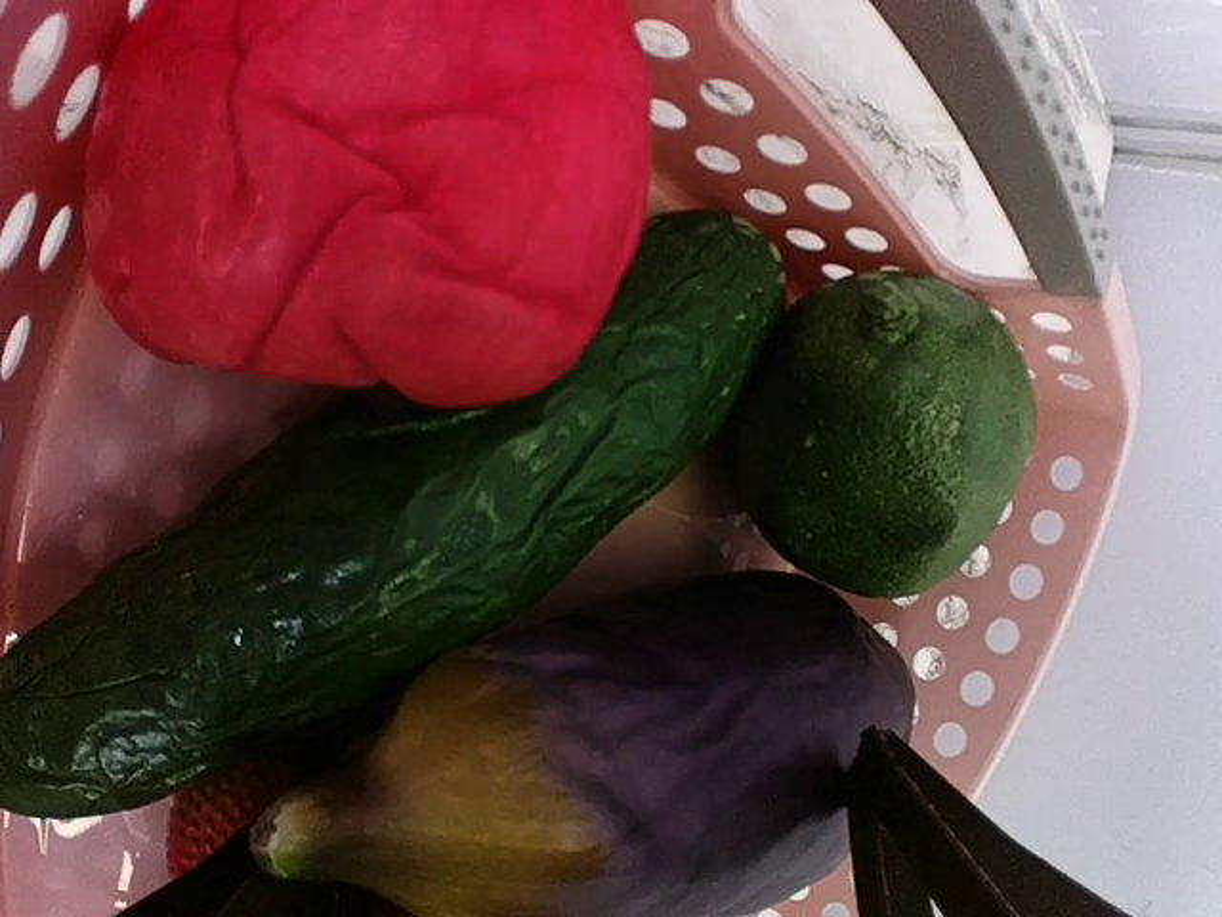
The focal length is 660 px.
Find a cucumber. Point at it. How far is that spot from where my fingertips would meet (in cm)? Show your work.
Where the fingertips would meet: pixel (602, 787), depth ≈ 9.4 cm
Cucumber: pixel (384, 554), depth ≈ 7.3 cm
Ahead = object depth − fingertip depth = 7.3 − 9.4 = -2.1 cm
Right of the fingertips ≈ -2.5 cm
Down from the fingertips ≈ -4.0 cm
Straight-line distance = √(ahead² + right² + down²) = √((-2.1)² + (-2.5)² + (-4.0)²) = 5.2 cm
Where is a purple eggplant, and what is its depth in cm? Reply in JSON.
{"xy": [650, 747], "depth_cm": 7.3}
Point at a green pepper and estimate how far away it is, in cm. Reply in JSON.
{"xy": [888, 430], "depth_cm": 9.4}
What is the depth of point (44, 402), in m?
0.081
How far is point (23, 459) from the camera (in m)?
0.081
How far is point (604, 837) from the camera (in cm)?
6.5
